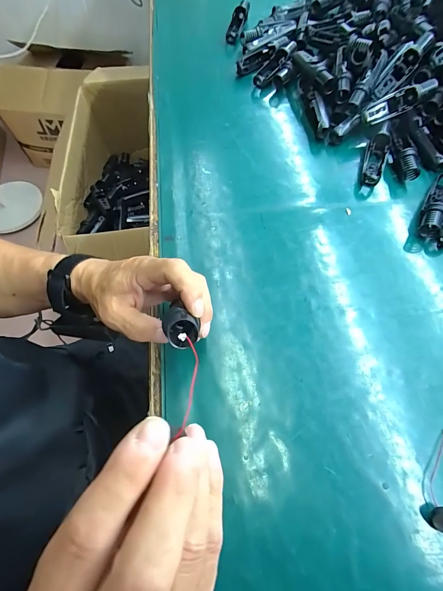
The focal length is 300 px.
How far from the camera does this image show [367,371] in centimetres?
33.1

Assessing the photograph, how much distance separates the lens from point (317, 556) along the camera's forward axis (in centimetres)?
26.0

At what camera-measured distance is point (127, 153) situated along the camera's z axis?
96.5 cm

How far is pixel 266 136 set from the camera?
50.5 centimetres

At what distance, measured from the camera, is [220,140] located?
51.7 centimetres

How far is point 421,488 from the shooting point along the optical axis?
284 mm

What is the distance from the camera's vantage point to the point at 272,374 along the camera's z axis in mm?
329

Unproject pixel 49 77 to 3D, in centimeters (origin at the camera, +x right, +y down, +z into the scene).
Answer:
(-71.3, -90.0, 124.0)

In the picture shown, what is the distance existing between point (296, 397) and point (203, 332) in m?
0.131

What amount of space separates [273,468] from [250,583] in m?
0.087

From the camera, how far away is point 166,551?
111 mm

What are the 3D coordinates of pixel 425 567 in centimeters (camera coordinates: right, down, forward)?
(17.4, 23.2, 25.6)

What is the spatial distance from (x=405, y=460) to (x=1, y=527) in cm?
34.2

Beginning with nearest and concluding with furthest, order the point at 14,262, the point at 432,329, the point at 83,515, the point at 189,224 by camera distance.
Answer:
1. the point at 83,515
2. the point at 14,262
3. the point at 432,329
4. the point at 189,224

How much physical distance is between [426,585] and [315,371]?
189 millimetres

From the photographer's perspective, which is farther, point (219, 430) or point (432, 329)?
point (432, 329)

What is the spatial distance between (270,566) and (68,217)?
690 millimetres

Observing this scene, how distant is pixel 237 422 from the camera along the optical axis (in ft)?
1.010

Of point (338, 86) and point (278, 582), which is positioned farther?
point (338, 86)

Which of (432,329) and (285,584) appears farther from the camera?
(432,329)

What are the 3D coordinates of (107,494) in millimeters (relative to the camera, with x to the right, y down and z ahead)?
(-46, 80, 120)

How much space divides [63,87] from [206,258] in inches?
52.65

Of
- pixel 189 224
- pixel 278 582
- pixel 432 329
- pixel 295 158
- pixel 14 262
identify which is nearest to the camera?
pixel 278 582
